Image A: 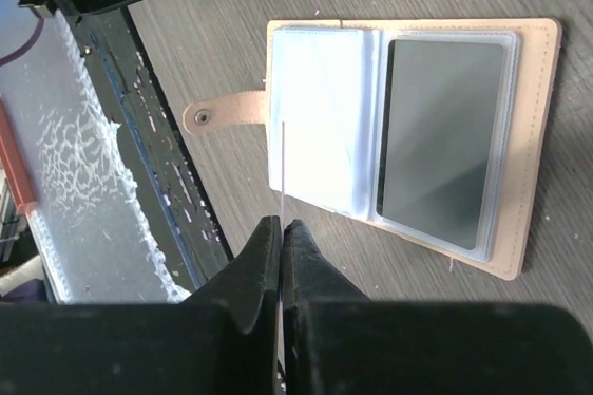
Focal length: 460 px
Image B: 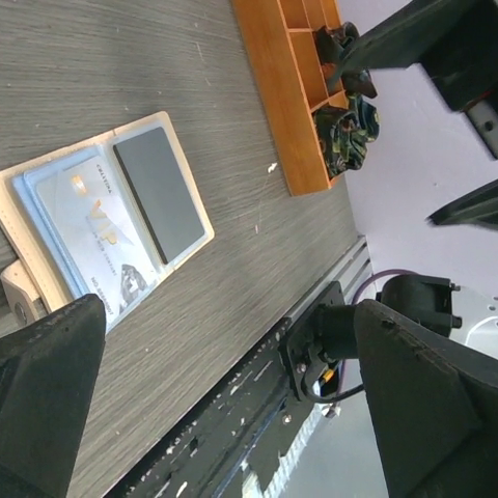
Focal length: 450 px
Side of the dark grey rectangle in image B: left.
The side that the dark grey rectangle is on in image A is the right.
